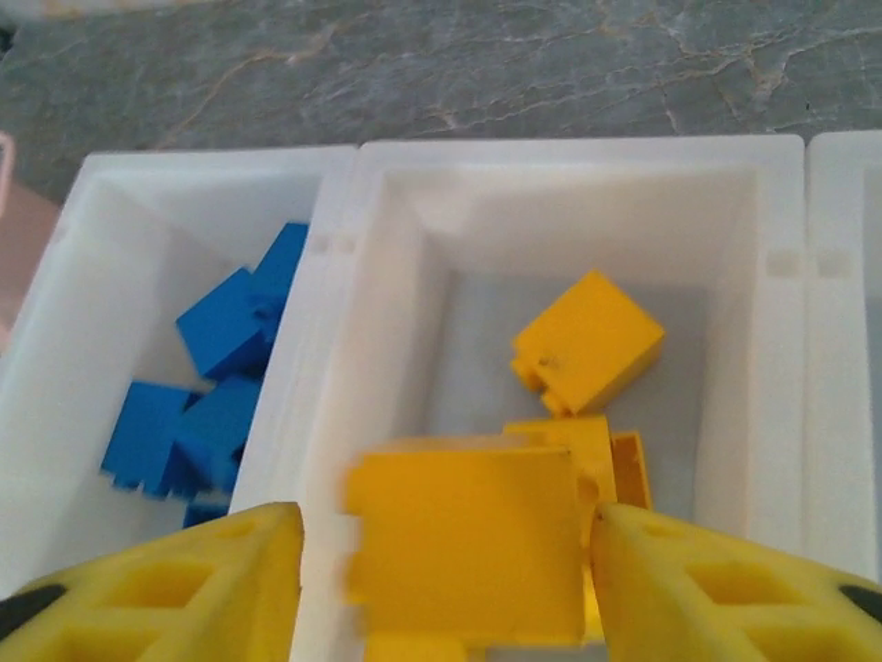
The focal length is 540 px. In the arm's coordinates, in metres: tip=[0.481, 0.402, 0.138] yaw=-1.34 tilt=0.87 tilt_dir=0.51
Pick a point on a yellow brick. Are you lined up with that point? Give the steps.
Yellow brick: pixel (470, 557)
Going straight down, the gripper lands at: (457, 529)
Offset right in the image ~ 0.002 m
Offset up in the image ~ -0.005 m
Image right, in the arm's axes = (cos(yaw), sin(yaw)) = (cos(-1.34), sin(-1.34)) = (0.229, -0.973)
Image up, in the arm's axes = (-sin(yaw), cos(yaw)) = (0.973, 0.229)
Move = offset right * image right + offset up * image up = 0.002 * (0.229, -0.973) + (-0.005) * (0.973, 0.229) = (-0.004, -0.003) m
Goal = tip + move = (0.481, 0.402) + (-0.004, -0.003) = (0.477, 0.399) m
Distance to move = sqrt((-0.004)**2 + (-0.003)**2) = 0.005 m
Lined up (within 0.02 m)? 0.005 < 0.02, so yes
